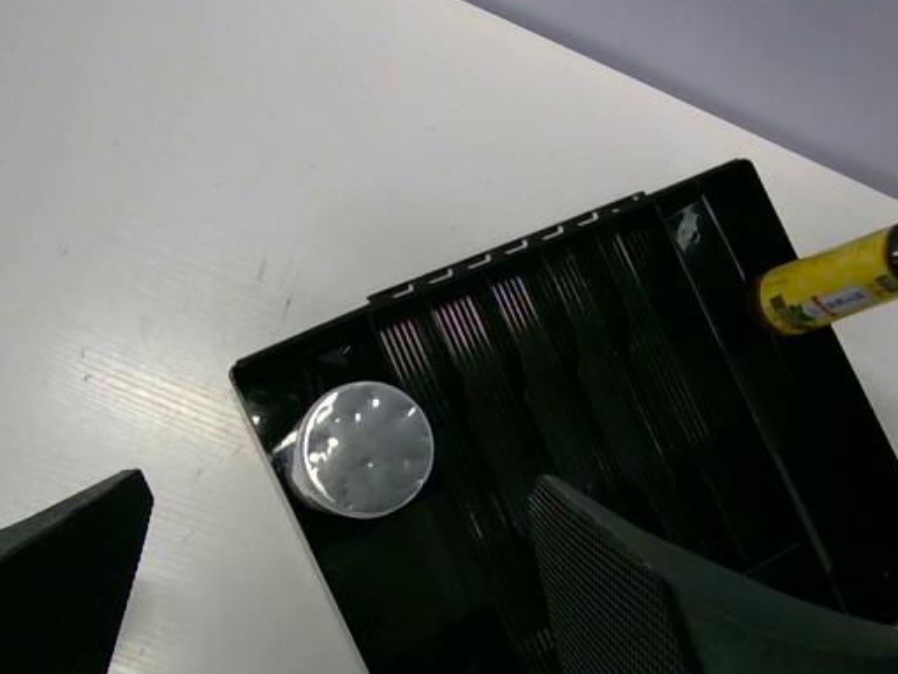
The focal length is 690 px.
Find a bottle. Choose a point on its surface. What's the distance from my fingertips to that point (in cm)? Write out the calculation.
Where the fingertips would meet: pixel (336, 485), depth ≈ 14.9 cm
Bottle: pixel (877, 268), depth ≈ 35.4 cm
Forward = object depth - fingertip depth = 35.4 - 14.9 = 20.5 cm
Right of the fingertips ≈ 27.3 cm
Down from the fingertips ≈ -8.8 cm
Straight-line distance = √(forward² + right² + down²) = √(20.5² + 27.3² + (-8.8)²) = 35.3 cm
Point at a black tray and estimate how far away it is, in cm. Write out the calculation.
Position in the image: (590, 351)
Edge pixels: (347, 621), (855, 377)
Apparent span = √((855 - 347)² + (621 - 377)²) = 564 px
Actual span ≈ 37.9 cm
Distance = focal length · actual span / apparent span = 690 · 37.9 / 564 = 46.4 cm
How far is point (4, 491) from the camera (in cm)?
40.3
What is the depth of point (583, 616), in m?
0.114
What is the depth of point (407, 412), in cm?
29.6
